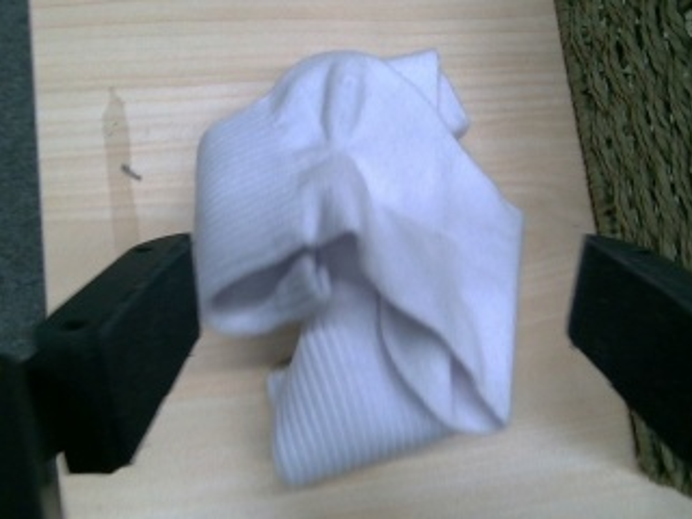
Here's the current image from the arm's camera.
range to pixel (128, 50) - 19.9 centimeters.
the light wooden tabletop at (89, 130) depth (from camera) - 19.3 centimeters.
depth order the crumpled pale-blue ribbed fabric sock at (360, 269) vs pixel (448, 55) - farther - Pixel (448, 55).
